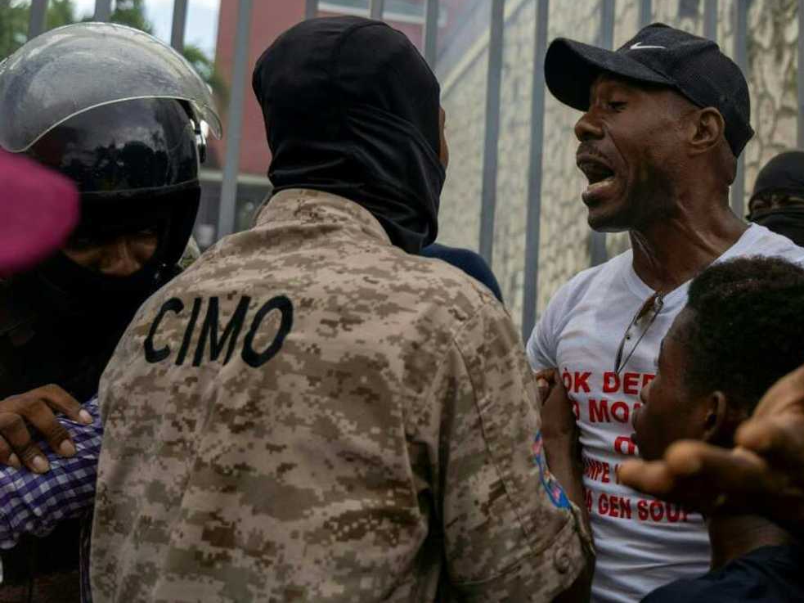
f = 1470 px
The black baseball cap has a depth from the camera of 2.2m.
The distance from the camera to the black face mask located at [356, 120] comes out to 1.6m.
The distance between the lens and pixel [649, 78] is 2.1m.
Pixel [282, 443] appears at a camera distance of 1.5m.
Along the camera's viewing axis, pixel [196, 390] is 1.5m out.
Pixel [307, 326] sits 1.5m from the camera.
